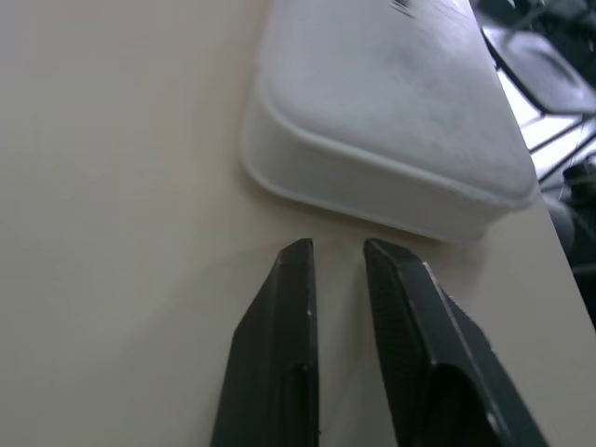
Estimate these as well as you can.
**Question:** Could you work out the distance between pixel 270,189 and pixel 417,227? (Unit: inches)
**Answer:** 1.8 inches.

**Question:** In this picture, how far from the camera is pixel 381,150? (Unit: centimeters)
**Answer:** 9.0 centimeters.

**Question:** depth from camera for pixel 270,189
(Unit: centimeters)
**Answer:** 10.3 centimeters.

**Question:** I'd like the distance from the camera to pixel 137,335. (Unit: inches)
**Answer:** 3.2 inches.

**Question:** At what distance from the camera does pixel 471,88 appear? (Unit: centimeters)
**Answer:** 11.8 centimeters.

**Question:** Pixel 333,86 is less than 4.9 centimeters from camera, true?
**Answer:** No.

